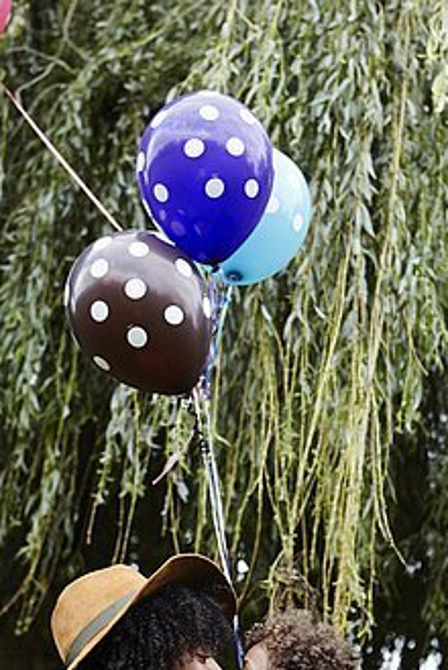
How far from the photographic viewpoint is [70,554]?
15.8ft

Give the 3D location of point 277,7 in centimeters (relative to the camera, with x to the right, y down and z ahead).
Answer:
(13, -77, 363)

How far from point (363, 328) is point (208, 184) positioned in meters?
0.71

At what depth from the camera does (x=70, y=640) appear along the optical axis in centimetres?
224

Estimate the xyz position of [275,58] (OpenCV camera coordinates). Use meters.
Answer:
(0.12, -0.64, 3.56)

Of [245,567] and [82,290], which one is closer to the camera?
[82,290]

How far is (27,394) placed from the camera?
3.77 meters

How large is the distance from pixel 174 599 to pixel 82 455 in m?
2.48

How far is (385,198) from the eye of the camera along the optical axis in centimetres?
355

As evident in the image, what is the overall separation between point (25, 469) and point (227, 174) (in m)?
1.44

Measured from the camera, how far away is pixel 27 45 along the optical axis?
14.5 ft

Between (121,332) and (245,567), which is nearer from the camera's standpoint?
(121,332)

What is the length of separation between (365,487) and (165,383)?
35.3 inches

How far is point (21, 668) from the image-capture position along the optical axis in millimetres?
5341

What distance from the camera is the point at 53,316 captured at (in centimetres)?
414

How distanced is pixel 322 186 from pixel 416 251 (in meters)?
0.27

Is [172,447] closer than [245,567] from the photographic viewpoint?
Yes

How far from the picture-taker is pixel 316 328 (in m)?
3.59

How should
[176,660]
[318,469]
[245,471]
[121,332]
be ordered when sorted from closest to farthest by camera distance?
[176,660], [121,332], [318,469], [245,471]

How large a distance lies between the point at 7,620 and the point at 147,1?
2338mm

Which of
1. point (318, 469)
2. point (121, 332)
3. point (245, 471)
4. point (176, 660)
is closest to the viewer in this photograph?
point (176, 660)

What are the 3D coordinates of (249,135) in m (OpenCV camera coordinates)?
(0.05, -0.37, 2.88)

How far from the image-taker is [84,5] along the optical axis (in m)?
4.47
